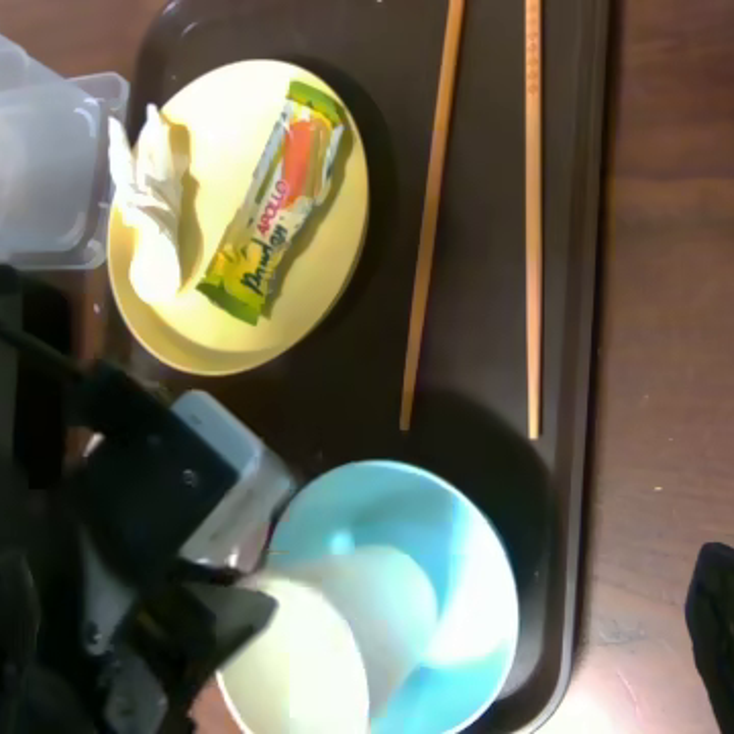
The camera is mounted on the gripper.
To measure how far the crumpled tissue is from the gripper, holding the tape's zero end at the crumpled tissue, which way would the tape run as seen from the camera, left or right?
right
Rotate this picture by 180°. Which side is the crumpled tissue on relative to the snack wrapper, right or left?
right
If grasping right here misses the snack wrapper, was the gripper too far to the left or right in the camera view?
right
